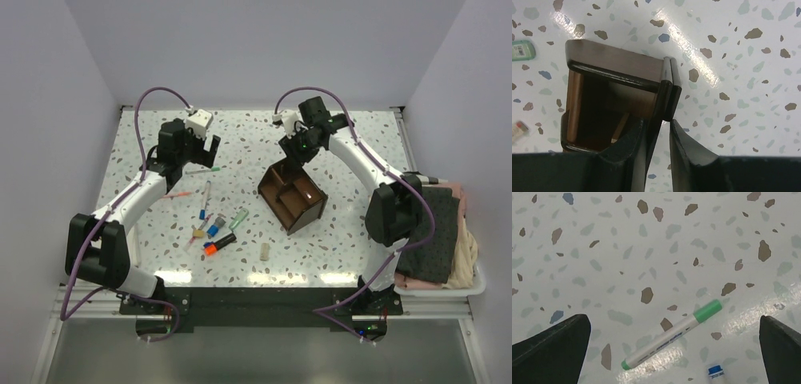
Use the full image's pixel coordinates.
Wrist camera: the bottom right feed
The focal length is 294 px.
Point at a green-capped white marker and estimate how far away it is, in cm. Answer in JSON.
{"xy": [671, 334], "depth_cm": 31.0}
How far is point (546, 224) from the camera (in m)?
0.374
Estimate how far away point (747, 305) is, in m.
0.313
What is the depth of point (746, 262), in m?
0.326
